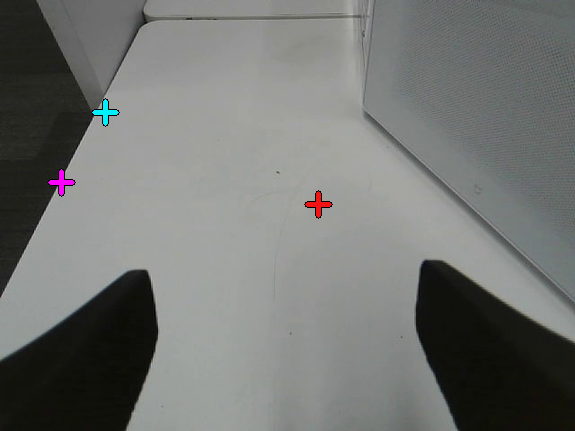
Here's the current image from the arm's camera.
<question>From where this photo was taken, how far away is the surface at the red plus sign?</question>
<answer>459 millimetres.</answer>
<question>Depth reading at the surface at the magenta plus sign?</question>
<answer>499 millimetres.</answer>
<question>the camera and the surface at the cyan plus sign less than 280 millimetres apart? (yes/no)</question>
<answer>No.</answer>
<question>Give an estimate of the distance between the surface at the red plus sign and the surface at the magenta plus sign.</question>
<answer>288 millimetres.</answer>
